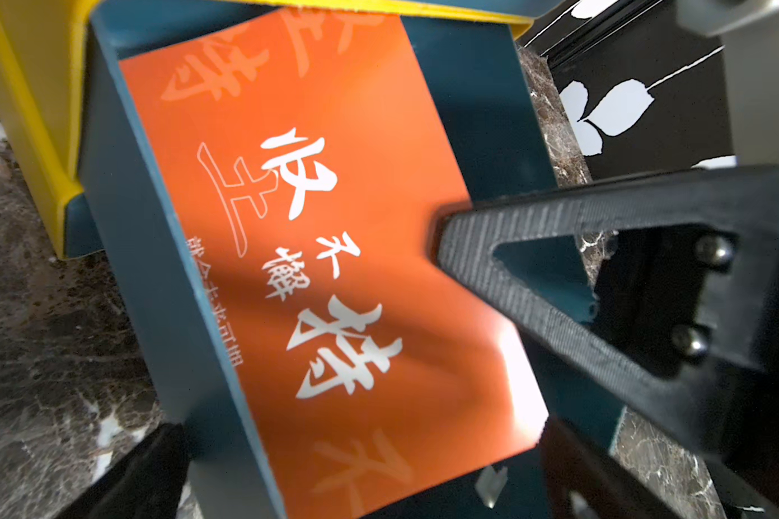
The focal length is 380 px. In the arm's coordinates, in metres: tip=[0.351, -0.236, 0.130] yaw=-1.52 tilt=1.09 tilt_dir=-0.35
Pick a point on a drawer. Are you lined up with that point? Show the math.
Drawer: pixel (209, 395)
Where the gripper would land if it went straight down: (358, 436)
Offset right in the picture ≈ -0.040 m
Offset up in the picture ≈ 0.007 m
Picture right, in the arm's axes = (cos(yaw), sin(yaw)) = (cos(-1.52), sin(-1.52)) = (0.051, -0.999)
Picture up, in the arm's axes = (-sin(yaw), cos(yaw)) = (0.999, 0.051)
Move = offset right × picture right + offset up × picture up = -0.040 × (0.051, -0.999) + 0.007 × (0.999, 0.051) = (0.005, 0.040) m
New position = tip + move = (0.351, -0.236) + (0.005, 0.040) = (0.356, -0.196) m
Length of the move = √(0.005² + 0.040²) = 0.040 m
Lined up (within 0.02 m)? 0.040 ≥ 0.02, so no
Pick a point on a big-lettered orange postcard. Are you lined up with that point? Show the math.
Big-lettered orange postcard: pixel (309, 171)
Where the gripper would land if it went straight down: (358, 436)
Offset right in the picture ≈ -0.024 m
Offset up in the picture ≈ 0.060 m
Picture right, in the arm's axes = (cos(yaw), sin(yaw)) = (cos(-1.52), sin(-1.52)) = (0.051, -0.999)
Picture up, in the arm's axes = (-sin(yaw), cos(yaw)) = (0.999, 0.051)
Move = offset right × picture right + offset up × picture up = -0.024 × (0.051, -0.999) + 0.060 × (0.999, 0.051) = (0.059, 0.027) m
New position = tip + move = (0.351, -0.236) + (0.059, 0.027) = (0.410, -0.209) m
Length of the move = √(0.059² + 0.027²) = 0.065 m
Lined up (within 0.02 m)? 0.065 ≥ 0.02, so no
